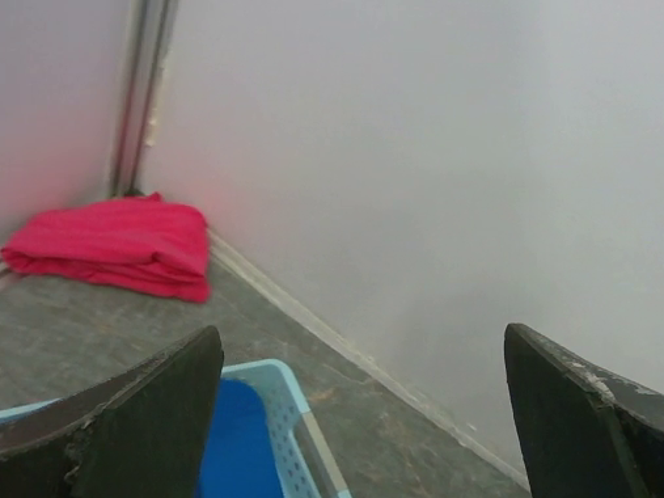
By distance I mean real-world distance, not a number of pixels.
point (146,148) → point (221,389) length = 38.3 cm.
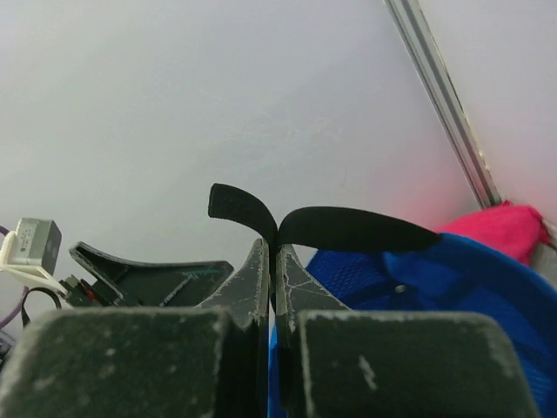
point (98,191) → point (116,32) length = 27.2 cm.
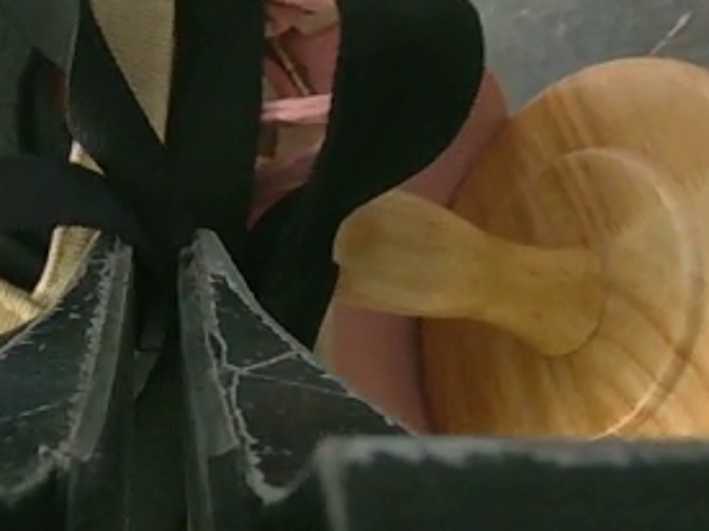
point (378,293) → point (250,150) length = 12.3 cm.
